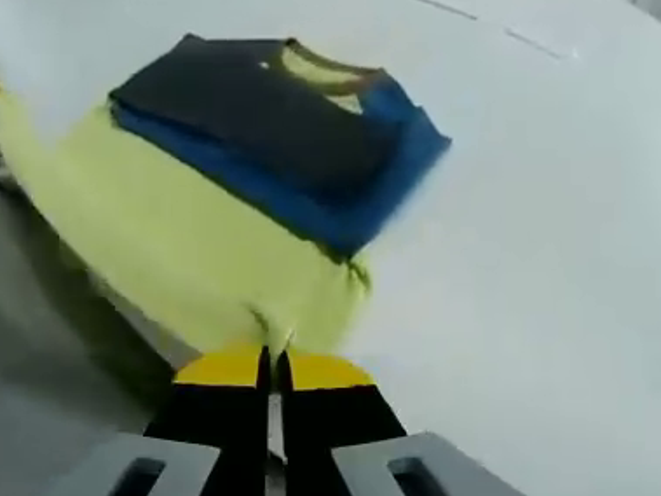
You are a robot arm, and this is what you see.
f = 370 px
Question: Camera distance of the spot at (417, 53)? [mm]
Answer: 390

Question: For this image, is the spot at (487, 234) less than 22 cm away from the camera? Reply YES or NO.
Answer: NO

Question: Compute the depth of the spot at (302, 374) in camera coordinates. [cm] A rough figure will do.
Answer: 10

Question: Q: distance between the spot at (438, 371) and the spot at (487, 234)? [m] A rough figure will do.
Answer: 0.11

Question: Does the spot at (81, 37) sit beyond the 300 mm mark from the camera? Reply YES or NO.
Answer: YES

